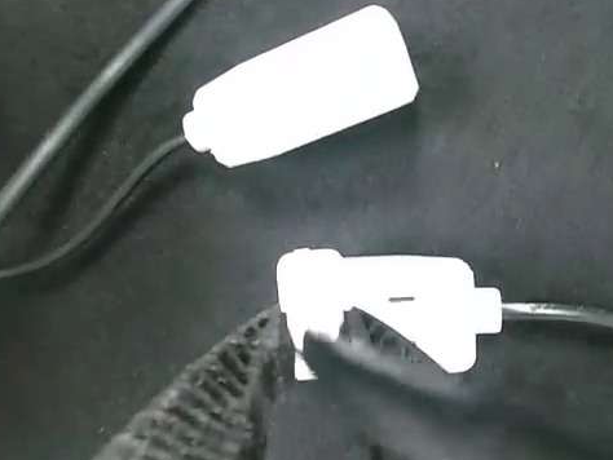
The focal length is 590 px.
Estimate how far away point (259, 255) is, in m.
0.163
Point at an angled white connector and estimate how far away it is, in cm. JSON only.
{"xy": [427, 297], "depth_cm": 13.8}
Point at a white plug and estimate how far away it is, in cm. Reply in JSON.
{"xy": [347, 73], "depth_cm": 12.7}
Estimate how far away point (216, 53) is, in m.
0.155
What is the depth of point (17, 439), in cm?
17.6
